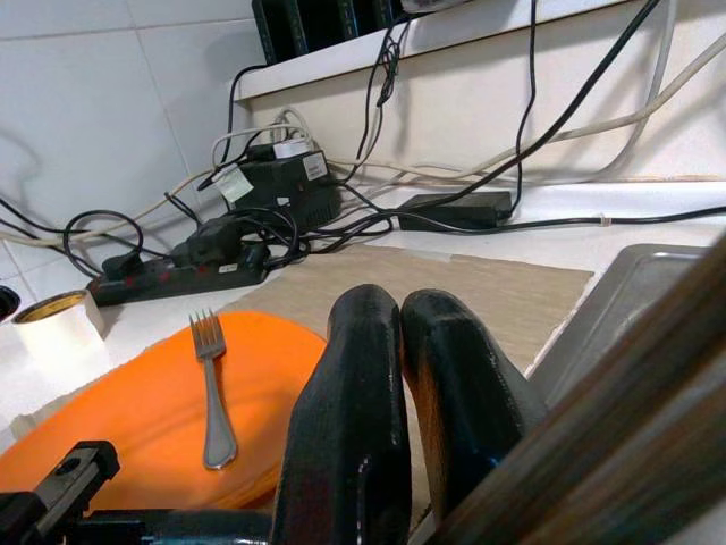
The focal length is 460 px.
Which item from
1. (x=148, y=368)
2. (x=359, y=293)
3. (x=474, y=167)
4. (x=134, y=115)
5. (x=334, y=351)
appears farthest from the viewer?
(x=134, y=115)

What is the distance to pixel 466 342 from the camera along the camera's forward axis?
0.073 m

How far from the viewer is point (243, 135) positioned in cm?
78.3

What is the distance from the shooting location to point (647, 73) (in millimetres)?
393

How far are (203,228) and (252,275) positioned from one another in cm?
8.7

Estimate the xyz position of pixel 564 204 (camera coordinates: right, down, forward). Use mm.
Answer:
(221, -73, 491)

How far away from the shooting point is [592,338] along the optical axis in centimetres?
30.8

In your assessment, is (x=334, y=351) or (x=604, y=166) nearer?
(x=334, y=351)

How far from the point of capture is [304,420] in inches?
2.61

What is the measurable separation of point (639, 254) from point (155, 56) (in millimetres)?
746

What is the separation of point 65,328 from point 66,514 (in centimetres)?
38.5

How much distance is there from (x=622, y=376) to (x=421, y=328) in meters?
0.033

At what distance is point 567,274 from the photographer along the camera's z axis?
0.392 meters

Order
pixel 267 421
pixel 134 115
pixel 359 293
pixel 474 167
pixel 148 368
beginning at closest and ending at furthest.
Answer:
pixel 359 293, pixel 267 421, pixel 148 368, pixel 474 167, pixel 134 115

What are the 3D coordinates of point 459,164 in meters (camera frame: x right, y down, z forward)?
(0.122, -0.136, 0.565)

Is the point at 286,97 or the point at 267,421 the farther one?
the point at 286,97

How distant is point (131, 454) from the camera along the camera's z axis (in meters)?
0.304

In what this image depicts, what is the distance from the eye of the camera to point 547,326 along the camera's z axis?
332mm

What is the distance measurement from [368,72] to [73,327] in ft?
1.574

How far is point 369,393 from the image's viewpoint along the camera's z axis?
66mm

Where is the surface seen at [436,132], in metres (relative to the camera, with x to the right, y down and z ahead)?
(0.093, -0.176, 0.567)

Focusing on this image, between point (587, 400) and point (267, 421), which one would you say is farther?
point (267, 421)

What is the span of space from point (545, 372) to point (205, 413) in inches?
9.38
